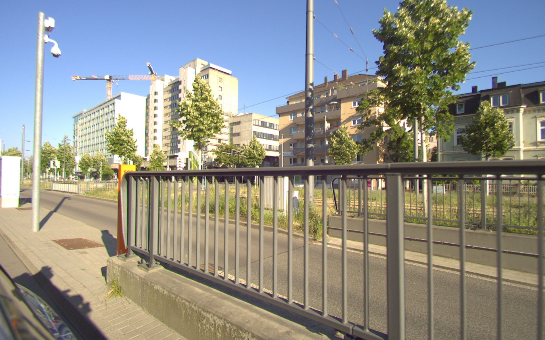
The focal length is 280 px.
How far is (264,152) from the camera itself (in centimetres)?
3162

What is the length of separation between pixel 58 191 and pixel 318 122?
37450mm

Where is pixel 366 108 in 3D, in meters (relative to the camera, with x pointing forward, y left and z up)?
(37.59, -13.01, 7.84)

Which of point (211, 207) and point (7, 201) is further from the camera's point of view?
point (7, 201)

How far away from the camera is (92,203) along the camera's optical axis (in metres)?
15.5

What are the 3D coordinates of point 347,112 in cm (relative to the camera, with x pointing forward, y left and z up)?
(4388, -1222, 851)

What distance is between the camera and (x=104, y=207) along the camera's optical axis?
1333 centimetres

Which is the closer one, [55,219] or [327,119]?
[55,219]

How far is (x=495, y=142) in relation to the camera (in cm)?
1714

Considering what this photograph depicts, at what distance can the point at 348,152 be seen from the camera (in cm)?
2374

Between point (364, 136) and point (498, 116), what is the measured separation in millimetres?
24820

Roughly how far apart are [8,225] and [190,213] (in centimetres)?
505

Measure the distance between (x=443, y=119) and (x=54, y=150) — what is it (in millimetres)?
52787

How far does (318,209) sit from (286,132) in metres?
45.1

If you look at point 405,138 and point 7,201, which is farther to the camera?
point 405,138

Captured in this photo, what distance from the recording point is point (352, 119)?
43.3m

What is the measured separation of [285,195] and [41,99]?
22.8 ft

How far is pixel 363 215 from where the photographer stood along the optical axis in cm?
785

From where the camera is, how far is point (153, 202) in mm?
12610

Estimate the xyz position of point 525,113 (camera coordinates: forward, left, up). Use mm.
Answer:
(31117, -28228, 5973)

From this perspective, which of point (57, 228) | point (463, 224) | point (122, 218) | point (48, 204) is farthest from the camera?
point (48, 204)

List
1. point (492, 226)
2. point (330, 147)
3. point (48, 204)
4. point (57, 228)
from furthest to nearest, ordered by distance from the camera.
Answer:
1. point (330, 147)
2. point (48, 204)
3. point (57, 228)
4. point (492, 226)

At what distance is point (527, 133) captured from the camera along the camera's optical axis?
101ft
